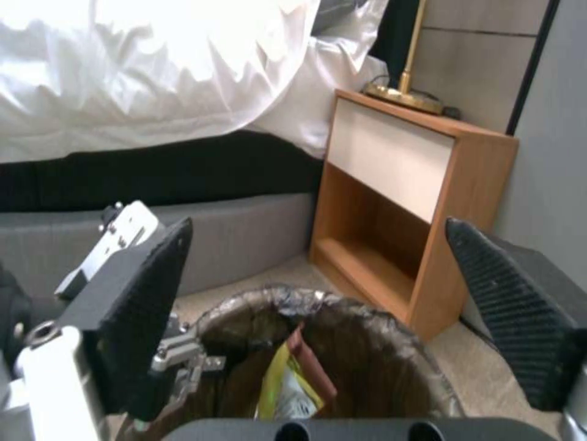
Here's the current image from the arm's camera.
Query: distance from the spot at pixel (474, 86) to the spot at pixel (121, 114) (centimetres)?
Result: 94.5 cm
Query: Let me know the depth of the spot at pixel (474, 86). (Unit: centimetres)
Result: 89.1 cm
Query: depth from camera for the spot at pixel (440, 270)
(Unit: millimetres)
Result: 752 mm
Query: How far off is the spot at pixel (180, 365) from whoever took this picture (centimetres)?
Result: 24.3 cm
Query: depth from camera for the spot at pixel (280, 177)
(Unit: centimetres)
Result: 88.5 cm
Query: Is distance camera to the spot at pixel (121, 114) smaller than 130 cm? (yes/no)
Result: yes
